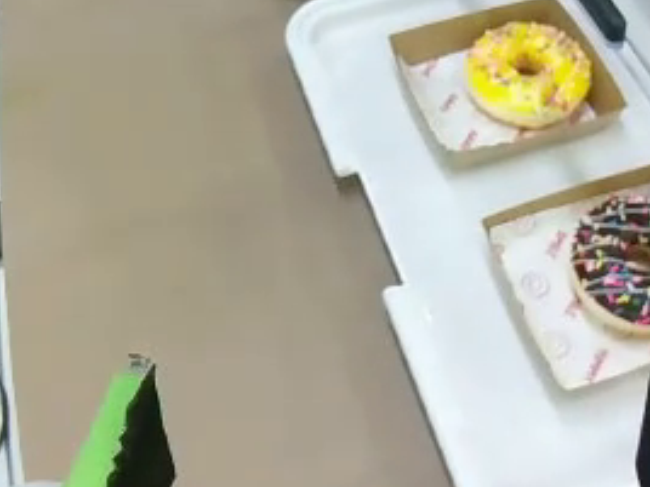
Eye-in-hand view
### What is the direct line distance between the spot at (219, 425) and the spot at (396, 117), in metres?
0.262 metres

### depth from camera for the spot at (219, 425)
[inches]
21.3 inches

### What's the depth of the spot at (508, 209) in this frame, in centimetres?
55.3 centimetres

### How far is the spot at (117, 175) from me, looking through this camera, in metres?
0.660 metres

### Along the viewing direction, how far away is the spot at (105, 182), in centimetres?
65.7 centimetres

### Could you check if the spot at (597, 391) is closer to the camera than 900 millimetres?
yes

